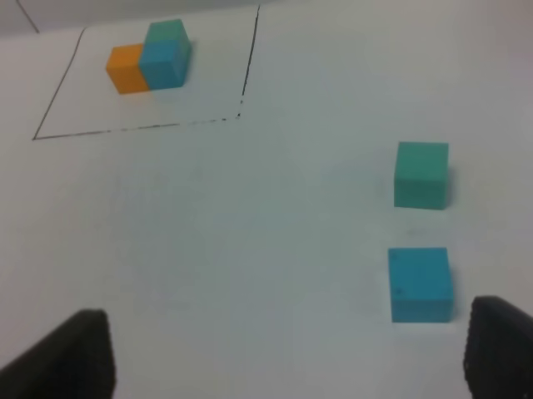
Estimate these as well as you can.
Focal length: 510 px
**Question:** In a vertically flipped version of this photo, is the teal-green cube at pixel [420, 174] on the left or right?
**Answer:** right

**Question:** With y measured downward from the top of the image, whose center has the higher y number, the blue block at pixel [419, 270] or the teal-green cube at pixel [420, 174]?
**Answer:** the blue block

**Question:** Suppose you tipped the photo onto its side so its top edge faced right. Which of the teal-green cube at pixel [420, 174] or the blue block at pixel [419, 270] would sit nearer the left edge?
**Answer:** the blue block

